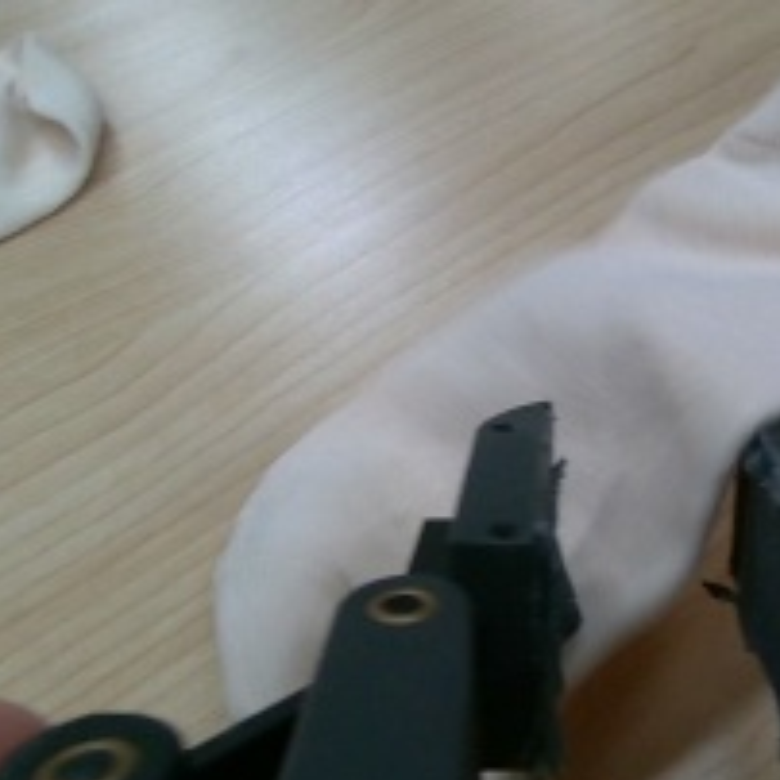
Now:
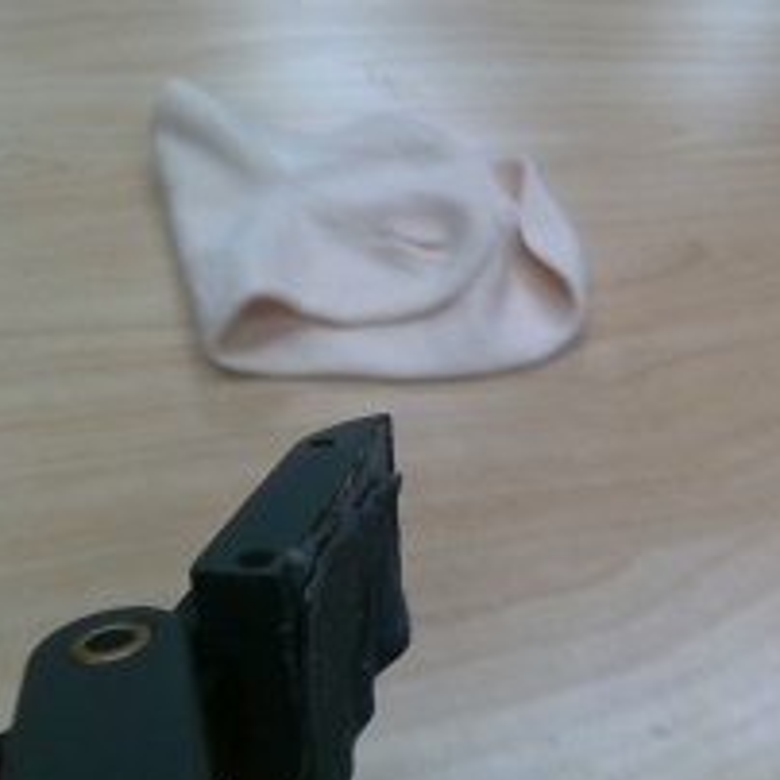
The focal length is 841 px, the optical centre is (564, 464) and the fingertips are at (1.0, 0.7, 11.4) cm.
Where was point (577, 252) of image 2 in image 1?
[81, 93]
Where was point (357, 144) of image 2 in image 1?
out of view
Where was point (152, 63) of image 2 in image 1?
out of view
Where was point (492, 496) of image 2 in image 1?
[6, 332]
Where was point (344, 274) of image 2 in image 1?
out of view
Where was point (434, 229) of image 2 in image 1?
out of view
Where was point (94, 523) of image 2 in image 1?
out of view
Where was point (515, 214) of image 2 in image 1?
[19, 83]
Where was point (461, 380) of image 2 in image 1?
out of view
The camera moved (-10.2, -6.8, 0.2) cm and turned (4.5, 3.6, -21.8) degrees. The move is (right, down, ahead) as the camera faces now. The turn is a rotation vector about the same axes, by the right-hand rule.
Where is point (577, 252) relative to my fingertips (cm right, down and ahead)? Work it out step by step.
In image 1: (81, 93)
Lens distortion: small
Corrected for the turn = (81, 93) rotated by (-4.5, -3.6, 21.8) degrees = (192, -2)
Shift in x = 192 − 577 = -385 px
Pixels from centre = 192 − 564 = -372 px
Depth = (focal length × move right − pixels from centre × move ahead) / shift = (841 × (-10.2) − (-372) × 0.2) / (-385) = (-8578.2 − (-74.4)) / (-385) = -8503.8 / (-385) = 22.1 cm
Right of the camera = (x − centre x) × depth / focal length = (577 − 564) × 22.1 / 841 = 0.3 cm
Down from the camera = (y − centre y) × depth / focal length = (252 − 464) × 22.1 / 841 = -5.6 cm
From the fingertips = (right, down, depth) − fingertips = (0.3, -5.6, 22.1) − (1.0, 0.7, 11.4) = (-0.7, -6.3, 10.7) cm
Between the fingers? no
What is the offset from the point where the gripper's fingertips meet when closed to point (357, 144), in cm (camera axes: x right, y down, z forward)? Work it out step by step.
In image 1: out of view, so can't triangulate
Estimated depth ≈ 22.7 cm
Right of the camera = (x − centre x) × depth / focal length = (357 − 564) × 22.7 / 841 = -5.6 cm
Down from the camera = (y − centre y) × depth / focal length = (144 − 464) × 22.7 / 841 = -8.6 cm
From the fingertips = (right, down, depth) − fingertips = (-5.6, -8.6, 22.7) − (1.0, 0.7, 11.4) = (-6.6, -9.3, 11.3) cm
Between the fingers? no
